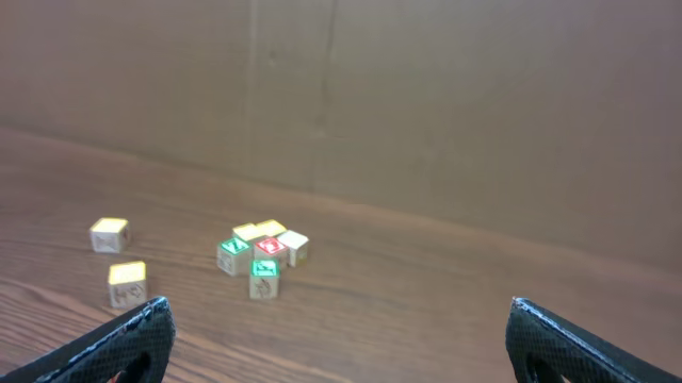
<question>need to line the fingers up with the block at (126,275), which way, left or right?
Options: right | left</question>
<answer>left</answer>
<question>Compute the distance along the gripper's forward axis from the finger tips to the green-topped cube at (236,250).
Options: 52.7 centimeters | 102.8 centimeters | 13.9 centimeters | 27.0 centimeters</question>
<answer>27.0 centimeters</answer>
<question>is the green-topped cube at (236,250) more right than the gripper fingers
Options: Yes | No</question>
<answer>No</answer>
